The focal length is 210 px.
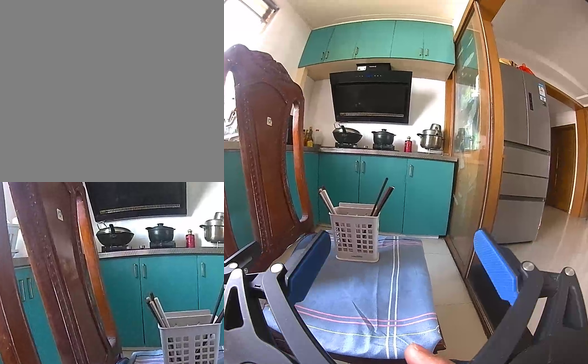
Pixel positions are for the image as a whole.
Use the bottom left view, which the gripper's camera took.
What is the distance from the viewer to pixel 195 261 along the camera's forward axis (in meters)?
1.398

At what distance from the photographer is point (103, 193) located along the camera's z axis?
73.89 inches

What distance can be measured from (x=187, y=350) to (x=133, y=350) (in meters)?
1.227

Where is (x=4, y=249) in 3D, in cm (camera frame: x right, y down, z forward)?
(-11.8, -3.1, 20.4)

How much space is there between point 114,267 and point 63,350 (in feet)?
4.168

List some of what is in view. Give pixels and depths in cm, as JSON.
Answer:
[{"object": "white slotted utensil holder", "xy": [191, 354], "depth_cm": 42.0}]

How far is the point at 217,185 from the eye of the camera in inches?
70.57

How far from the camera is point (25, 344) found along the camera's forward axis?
202 mm

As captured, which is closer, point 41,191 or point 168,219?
point 41,191

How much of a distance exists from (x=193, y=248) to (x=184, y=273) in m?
0.196

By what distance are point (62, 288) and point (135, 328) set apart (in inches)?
51.43

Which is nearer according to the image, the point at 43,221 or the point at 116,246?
the point at 43,221

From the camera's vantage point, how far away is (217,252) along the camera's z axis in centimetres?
135.1

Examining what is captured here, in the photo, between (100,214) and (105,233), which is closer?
(105,233)

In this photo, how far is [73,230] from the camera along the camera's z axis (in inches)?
17.80

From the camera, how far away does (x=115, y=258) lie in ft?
5.095

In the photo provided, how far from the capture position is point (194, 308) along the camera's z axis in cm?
141.9

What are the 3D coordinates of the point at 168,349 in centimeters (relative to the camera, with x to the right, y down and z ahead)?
(12.7, 17.2, 43.0)
